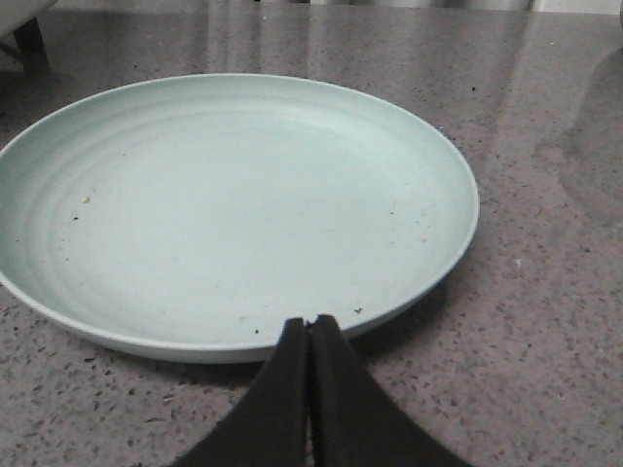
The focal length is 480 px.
The distance between the lens and the spot at pixel (407, 374) is 161 mm.
The camera's distance to the spot at pixel (562, 402) comes out to 156 mm.
The distance between the lens and the spot at pixel (406, 240) is 210 mm.
As the crow flies, the spot at pixel (405, 125) to the spot at pixel (145, 405) is 187 mm.
Comparing the spot at pixel (145, 405) and the spot at pixel (604, 133), the smaller distance from the camera belongs to the spot at pixel (145, 405).
